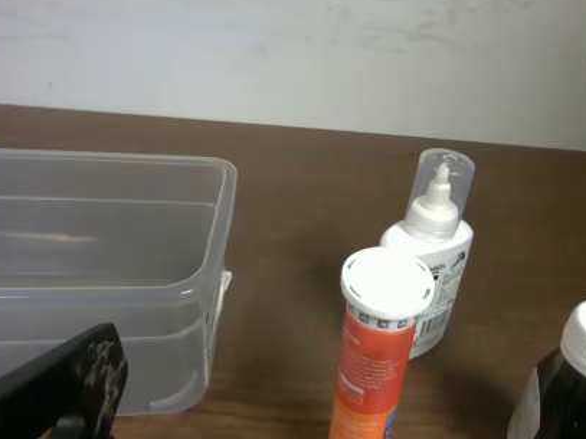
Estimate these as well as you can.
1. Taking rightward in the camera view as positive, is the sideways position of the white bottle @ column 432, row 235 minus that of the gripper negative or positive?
Positive.
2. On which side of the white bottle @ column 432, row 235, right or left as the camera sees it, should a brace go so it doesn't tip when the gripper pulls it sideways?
Left.
